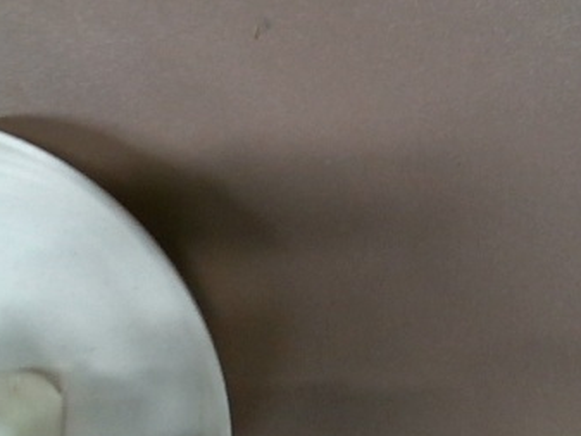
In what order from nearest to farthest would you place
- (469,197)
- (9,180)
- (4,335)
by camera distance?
1. (469,197)
2. (9,180)
3. (4,335)

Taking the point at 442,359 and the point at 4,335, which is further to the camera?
the point at 4,335

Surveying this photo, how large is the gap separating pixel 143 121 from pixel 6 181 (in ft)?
0.169

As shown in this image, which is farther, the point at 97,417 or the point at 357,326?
the point at 97,417

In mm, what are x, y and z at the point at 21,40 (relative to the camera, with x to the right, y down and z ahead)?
(-90, -59, 224)

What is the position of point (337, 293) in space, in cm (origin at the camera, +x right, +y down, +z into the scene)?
(1.5, 2.5, 21.8)

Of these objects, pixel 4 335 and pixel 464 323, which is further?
pixel 4 335

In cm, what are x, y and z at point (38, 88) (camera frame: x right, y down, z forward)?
(-8.5, -4.4, 22.7)

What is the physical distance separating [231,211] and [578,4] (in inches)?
4.71

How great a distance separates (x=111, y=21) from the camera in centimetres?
21.6

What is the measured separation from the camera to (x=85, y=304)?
23.3cm

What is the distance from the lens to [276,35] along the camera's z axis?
0.205m

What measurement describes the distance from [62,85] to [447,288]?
14.3 cm

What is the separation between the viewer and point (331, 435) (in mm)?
230

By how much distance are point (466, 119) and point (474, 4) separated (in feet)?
0.107

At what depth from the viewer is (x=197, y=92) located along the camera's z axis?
21.4cm

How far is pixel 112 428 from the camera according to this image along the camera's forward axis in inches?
9.63

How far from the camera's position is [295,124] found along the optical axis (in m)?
0.209

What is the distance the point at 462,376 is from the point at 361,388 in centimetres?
3.4

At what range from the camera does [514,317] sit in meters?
0.206

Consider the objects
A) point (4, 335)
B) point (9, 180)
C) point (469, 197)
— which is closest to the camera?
point (469, 197)

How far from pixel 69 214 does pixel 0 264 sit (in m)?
0.038

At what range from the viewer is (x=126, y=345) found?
0.233 m
